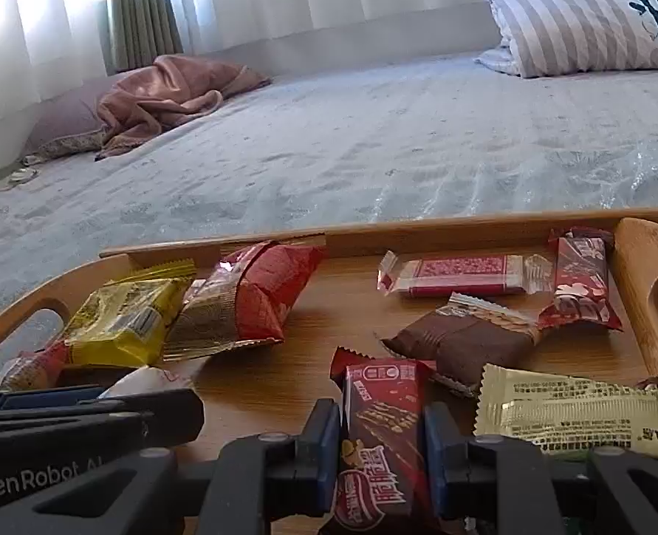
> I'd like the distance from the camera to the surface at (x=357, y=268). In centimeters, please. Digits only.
31.3
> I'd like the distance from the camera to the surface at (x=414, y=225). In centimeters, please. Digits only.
31.6
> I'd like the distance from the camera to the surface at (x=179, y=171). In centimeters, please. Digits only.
71.4
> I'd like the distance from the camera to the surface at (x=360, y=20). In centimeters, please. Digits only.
152.3
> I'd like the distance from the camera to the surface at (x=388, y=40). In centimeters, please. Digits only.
153.8
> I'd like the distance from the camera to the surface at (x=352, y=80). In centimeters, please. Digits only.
129.2
